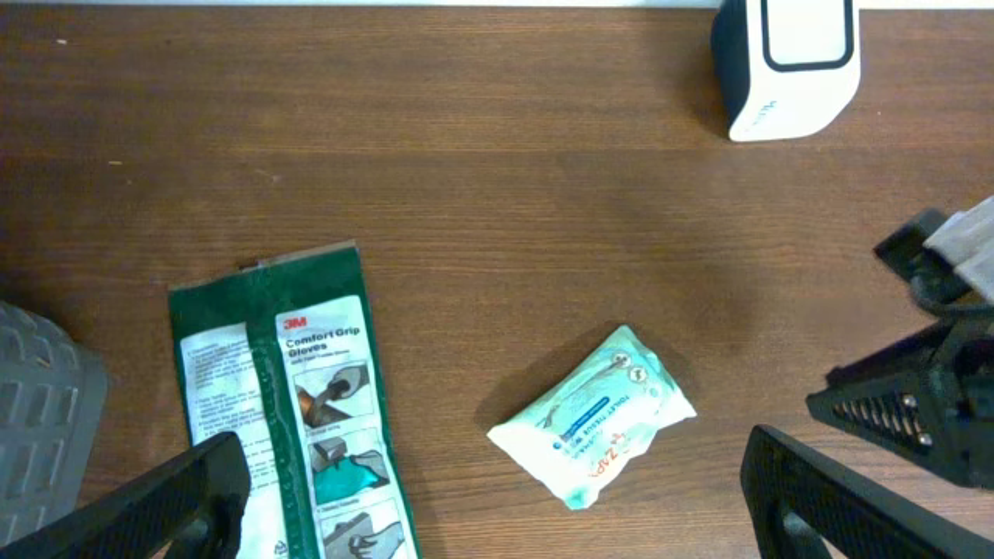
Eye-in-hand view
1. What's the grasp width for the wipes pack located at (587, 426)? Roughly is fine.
Roughly 7 centimeters
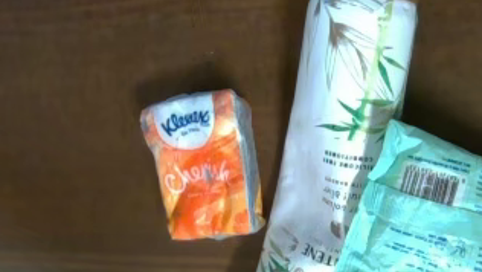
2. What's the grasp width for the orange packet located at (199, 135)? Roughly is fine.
Roughly 5 centimeters
